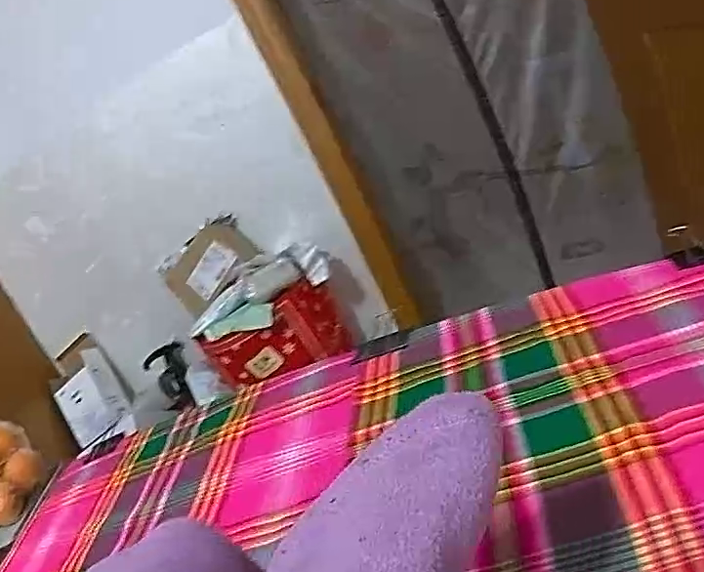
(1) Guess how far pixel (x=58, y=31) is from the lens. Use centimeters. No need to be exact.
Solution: About 132 centimeters
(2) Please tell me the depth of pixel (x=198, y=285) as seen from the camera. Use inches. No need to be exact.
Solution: About 54 inches
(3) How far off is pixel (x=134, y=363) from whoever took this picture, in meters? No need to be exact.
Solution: About 1.60 meters
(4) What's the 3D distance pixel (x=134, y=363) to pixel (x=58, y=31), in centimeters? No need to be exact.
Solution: About 95 centimeters
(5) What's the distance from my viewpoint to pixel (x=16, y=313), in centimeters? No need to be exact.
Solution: About 153 centimeters
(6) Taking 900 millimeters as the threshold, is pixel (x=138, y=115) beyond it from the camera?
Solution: Yes
